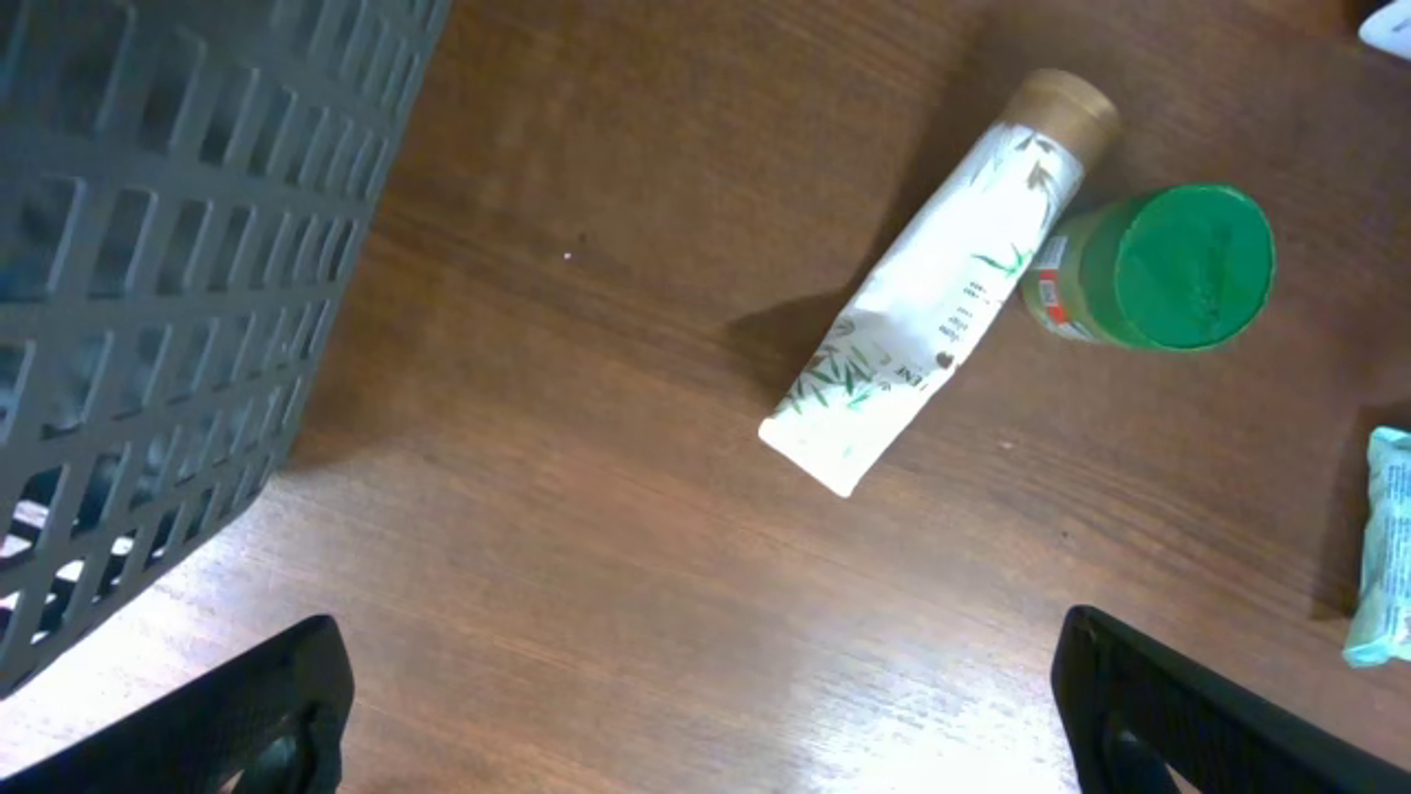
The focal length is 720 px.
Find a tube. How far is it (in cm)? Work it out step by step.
Location: (913, 320)
Opposite edges: (805, 469), (1089, 83)
Size in the image = sqrt((1089 - 805)^2 + (469 - 83)^2) = 479 px
Physical size: about 20.7 cm
Depth = focal length * physical size / size in the image = 720 * 20.7 / 479 = 31.1 cm
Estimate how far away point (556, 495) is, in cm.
37.1
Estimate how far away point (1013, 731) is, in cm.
40.0
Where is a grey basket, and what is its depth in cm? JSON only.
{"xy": [203, 113], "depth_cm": 17.7}
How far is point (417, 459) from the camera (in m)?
0.366
